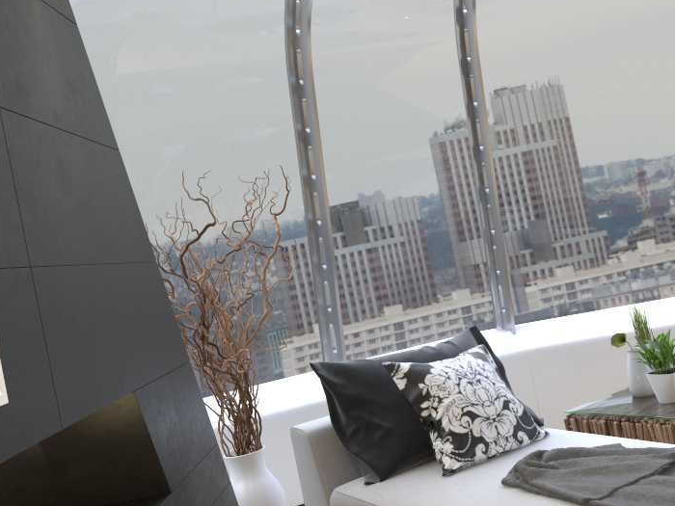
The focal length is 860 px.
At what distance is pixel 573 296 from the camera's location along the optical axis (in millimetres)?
6015

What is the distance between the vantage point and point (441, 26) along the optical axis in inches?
217

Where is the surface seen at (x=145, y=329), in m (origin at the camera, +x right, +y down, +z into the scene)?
(-0.70, 0.28, 3.15)

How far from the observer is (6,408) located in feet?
6.57

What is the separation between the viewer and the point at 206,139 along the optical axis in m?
5.25

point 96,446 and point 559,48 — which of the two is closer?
point 96,446

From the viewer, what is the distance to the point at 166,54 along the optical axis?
5.03 m

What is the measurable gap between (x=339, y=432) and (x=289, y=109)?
7.22ft

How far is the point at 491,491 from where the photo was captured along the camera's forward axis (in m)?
3.32

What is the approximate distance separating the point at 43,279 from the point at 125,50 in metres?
2.90

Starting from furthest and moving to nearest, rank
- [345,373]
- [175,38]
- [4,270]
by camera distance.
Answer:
[175,38] → [345,373] → [4,270]

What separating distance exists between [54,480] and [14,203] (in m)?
1.21

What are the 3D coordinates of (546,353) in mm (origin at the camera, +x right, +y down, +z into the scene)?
(1379, 662, 5616)

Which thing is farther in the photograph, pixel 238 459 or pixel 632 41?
pixel 632 41

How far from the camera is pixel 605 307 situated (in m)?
5.99

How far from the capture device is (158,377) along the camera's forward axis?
3.20m

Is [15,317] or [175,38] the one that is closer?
[15,317]

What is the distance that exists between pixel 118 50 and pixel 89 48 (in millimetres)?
158

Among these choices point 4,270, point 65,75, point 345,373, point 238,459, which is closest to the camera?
point 4,270

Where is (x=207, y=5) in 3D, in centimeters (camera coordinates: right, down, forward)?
(-75, -143, 492)

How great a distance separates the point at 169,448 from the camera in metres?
3.15

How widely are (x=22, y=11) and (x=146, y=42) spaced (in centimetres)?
241

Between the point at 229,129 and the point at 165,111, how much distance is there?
403mm
